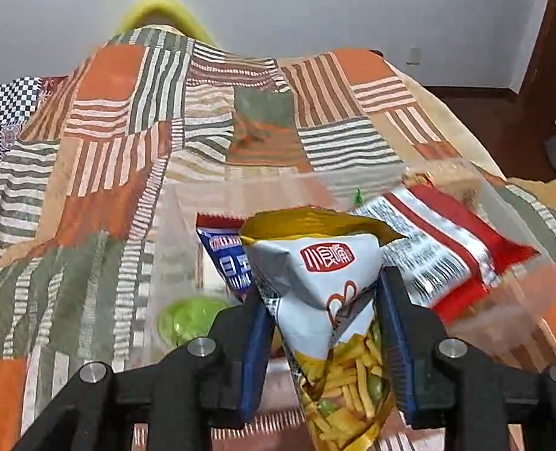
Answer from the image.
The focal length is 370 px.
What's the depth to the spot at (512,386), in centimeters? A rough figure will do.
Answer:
6 centimeters
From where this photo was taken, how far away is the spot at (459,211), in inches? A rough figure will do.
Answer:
8 inches
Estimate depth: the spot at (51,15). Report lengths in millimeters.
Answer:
1128 millimeters
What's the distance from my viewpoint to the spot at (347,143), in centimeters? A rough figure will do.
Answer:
54 centimeters
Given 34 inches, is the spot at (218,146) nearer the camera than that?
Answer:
Yes
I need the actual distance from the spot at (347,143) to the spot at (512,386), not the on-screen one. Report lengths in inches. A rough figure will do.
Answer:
20 inches
